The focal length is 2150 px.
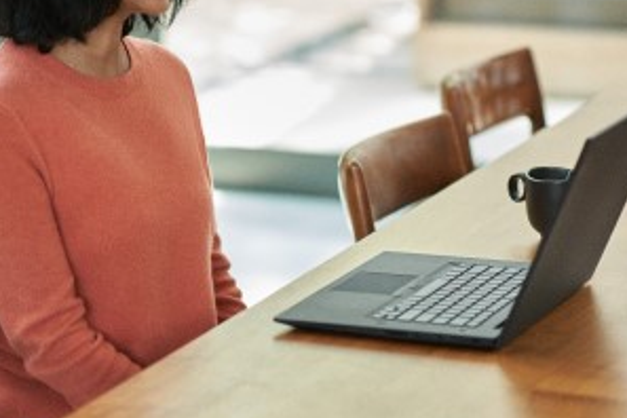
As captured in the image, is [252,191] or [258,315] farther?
[252,191]

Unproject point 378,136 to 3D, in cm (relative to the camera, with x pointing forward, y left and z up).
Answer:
(311, -9, 11)

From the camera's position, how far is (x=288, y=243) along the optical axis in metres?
5.85

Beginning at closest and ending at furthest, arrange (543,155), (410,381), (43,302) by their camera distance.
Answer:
(410,381) → (43,302) → (543,155)

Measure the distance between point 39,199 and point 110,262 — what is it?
14cm

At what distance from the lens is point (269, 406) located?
79.1 inches

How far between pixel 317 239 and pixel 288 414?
392 cm

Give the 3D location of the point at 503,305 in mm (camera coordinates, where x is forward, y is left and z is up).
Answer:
(2344, -206, -104)

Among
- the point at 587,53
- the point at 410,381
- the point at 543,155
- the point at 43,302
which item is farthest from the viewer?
the point at 587,53

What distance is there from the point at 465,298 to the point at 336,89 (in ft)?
14.1

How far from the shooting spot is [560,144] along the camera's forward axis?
333 cm

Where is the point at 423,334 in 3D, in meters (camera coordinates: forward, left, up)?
(2.22, -0.11, -0.13)

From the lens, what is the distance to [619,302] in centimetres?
243

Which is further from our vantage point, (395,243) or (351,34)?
(351,34)

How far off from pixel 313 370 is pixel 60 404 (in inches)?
21.3

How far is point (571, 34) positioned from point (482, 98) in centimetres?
269

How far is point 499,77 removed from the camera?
3.85m

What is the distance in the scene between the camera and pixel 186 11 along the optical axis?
673cm

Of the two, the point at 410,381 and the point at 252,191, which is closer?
the point at 410,381

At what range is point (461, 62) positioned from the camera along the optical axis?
256 inches

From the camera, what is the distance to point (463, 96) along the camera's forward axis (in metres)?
3.68

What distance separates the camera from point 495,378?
2.11 meters

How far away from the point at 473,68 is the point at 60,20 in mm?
1294
